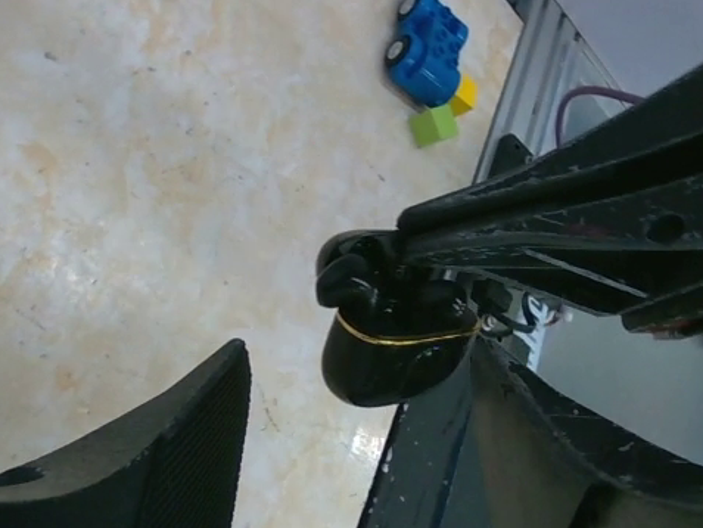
Give the depth of the spot at (688,357) relative to the camera.
around 29.7in
If I drew a straight line from the spot at (688,357) to the spot at (67,36), how long would it be?
around 28.8in
Measure how much further back the spot at (351,98) is relative to the spot at (600,190).
around 12.0in
From the spot at (600,190), how far is the spot at (146,174)?
around 10.5in
How far does the spot at (67,36) lie from the point of view of this shot?
around 13.7in
How far is the spot at (146,174) from me, looking through this camera?
around 14.3in
how far away is the spot at (299,102) from the camera in this shot
around 17.6in
What is the depth value of the spot at (176,109)?
around 15.1in
